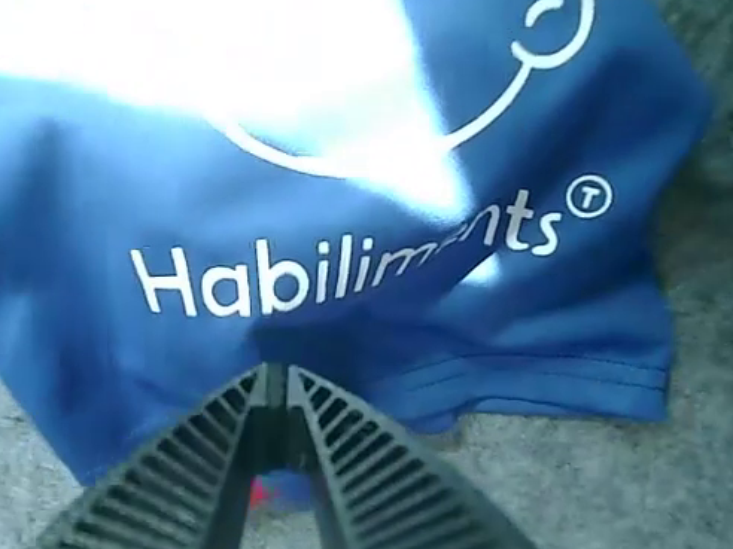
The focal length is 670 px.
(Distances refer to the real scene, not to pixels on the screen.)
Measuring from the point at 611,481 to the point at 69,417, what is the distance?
19.0cm

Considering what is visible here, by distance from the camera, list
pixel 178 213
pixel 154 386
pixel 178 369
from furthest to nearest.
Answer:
pixel 154 386
pixel 178 369
pixel 178 213

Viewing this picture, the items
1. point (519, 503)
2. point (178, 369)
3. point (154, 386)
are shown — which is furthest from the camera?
point (519, 503)

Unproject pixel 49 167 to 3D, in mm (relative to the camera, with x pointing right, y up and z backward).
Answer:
(-86, 29, -178)

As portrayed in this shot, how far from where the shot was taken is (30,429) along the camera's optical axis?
0.290m

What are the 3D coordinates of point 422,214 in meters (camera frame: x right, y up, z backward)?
(0.015, 0.016, -0.181)

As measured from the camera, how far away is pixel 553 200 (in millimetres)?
203

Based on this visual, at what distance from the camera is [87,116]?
0.564ft

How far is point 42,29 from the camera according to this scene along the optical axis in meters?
0.177

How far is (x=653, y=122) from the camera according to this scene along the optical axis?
19.1cm

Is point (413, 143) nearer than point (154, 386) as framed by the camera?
Yes

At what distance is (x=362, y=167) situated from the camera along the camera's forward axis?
0.173m

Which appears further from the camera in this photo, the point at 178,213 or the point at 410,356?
the point at 410,356

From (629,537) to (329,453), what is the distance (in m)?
0.186

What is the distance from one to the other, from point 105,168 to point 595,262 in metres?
0.147

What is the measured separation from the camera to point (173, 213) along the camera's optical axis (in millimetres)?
169

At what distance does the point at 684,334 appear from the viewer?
0.237 meters

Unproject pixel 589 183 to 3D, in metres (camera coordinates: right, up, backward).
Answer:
(0.064, 0.026, -0.199)

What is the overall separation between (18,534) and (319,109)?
25.3cm

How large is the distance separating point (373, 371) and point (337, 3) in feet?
0.383

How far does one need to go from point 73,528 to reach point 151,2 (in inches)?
5.37

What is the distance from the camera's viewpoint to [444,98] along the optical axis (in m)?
0.174
